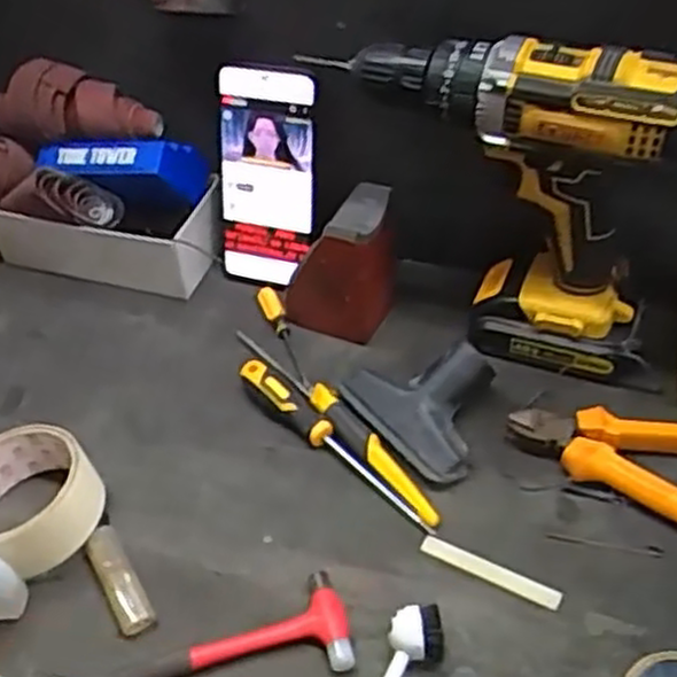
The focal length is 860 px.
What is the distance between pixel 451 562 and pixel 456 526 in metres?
0.022

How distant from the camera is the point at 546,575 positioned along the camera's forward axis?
0.474 meters

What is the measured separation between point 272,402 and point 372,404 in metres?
0.065

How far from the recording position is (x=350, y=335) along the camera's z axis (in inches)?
24.17

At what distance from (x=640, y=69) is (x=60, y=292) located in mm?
451

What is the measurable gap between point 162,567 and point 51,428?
0.110m

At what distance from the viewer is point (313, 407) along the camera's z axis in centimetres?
55.5

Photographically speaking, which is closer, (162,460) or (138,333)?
(162,460)

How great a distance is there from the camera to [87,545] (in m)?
0.499

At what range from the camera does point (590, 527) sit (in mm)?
491

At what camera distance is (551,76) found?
18.23 inches

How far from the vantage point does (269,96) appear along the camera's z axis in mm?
603

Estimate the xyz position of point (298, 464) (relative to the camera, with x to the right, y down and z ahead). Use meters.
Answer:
(-0.025, 0.079, 0.543)

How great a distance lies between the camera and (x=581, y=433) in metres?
0.521

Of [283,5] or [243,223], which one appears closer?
[283,5]

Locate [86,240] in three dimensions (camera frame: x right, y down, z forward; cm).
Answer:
(-19.2, -7.5, 65.4)

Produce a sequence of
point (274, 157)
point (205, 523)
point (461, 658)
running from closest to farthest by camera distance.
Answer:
point (461, 658) → point (205, 523) → point (274, 157)

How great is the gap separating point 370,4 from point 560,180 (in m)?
0.152

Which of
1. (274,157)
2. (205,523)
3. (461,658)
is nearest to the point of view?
(461,658)

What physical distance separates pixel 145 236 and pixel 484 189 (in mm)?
246

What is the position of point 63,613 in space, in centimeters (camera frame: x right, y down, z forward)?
(-15.5, 15.5, 48.0)

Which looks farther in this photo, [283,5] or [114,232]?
[114,232]

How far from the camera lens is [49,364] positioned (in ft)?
2.044
